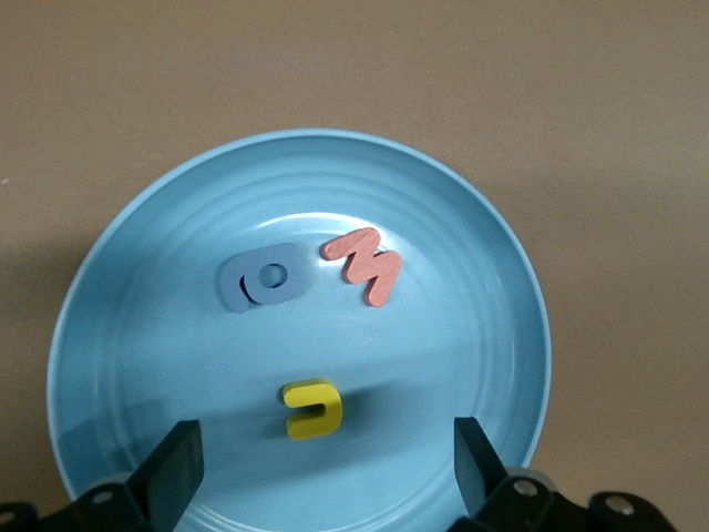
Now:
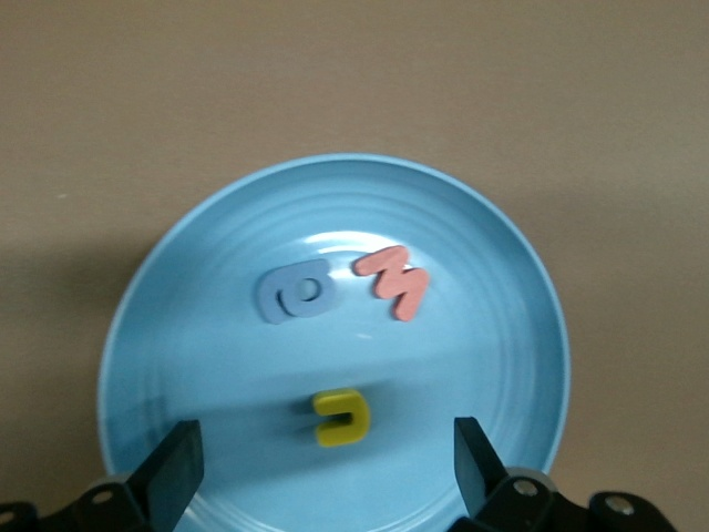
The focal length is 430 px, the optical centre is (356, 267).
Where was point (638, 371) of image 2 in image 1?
[624, 354]
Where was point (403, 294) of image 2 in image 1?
[375, 278]
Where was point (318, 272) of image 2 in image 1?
[283, 256]
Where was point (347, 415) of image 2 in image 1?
[319, 406]
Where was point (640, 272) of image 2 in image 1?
[626, 251]
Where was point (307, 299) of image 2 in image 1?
[273, 286]
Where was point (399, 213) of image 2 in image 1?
[369, 193]
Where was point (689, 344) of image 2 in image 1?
[676, 324]
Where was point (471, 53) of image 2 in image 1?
[444, 22]
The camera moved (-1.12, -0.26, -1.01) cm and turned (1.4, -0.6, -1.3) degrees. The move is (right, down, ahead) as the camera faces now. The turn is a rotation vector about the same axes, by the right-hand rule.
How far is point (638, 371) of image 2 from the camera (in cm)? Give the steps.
In image 1: (624, 354)
Lens distortion: small
Corrected for the turn = (624, 354) rotated by (-1.4, 0.6, 1.3) degrees = (630, 372)
Disparity in x = 630 - 638 = -8 px, too small to triangulate
Depth by eye ≈ 23.5 cm
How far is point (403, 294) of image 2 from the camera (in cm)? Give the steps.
In image 1: (375, 278)
Lens distortion: small
Corrected for the turn = (375, 278) rotated by (-1.4, 0.6, 1.3) degrees = (379, 289)
Disparity in x = 379 - 403 = -24 px
Pixels from centre = 379 - 356 = 23 px
Depth = (focal length · move right - pixels from centre · move ahead) / disparity = (430 · (-1.12) - 23 · (-1.01)) / (-24) = (-481.6 - (-23.23)) / (-24) = -458.37 / (-24) = 19.1 cm
